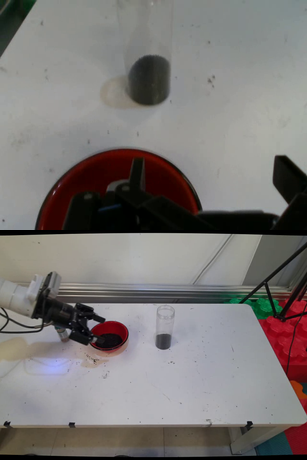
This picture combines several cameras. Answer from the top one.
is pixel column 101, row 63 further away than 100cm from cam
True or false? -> False.
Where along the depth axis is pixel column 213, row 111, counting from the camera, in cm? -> 41.7cm.
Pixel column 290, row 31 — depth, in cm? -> 51.9cm.
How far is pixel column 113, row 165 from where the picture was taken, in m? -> 0.317m.
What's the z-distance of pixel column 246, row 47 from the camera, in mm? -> 498mm.
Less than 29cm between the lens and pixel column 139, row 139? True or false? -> False.
